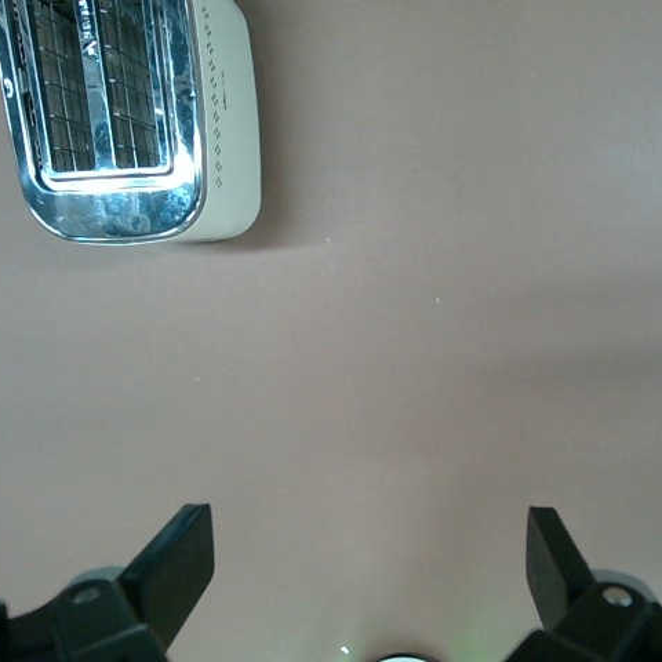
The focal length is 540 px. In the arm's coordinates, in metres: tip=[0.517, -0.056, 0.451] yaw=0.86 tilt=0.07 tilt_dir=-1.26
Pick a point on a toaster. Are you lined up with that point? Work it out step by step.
Toaster: at (123, 117)
Going straight down, the gripper lands at: (408, 333)
Error right in the picture ≈ -0.230 m
Error up in the picture ≈ 0.207 m
Picture right, in the arm's axes = (cos(yaw), sin(yaw)) = (cos(0.86), sin(0.86)) = (0.652, 0.758)
Picture up, in the arm's axes = (-sin(yaw), cos(yaw)) = (-0.758, 0.652)
Move = error right · picture right + error up · picture up = -0.230 · (0.652, 0.758) + 0.207 · (-0.758, 0.652) = (-0.307, -0.039) m
Goal = tip + move = (0.517, -0.056) + (-0.307, -0.039) = (0.210, -0.095) m
Distance to move = √((-0.307)² + (-0.039)²) = 0.309 m
Lined up (within 0.02 m)? 0.309 ≥ 0.02, so no
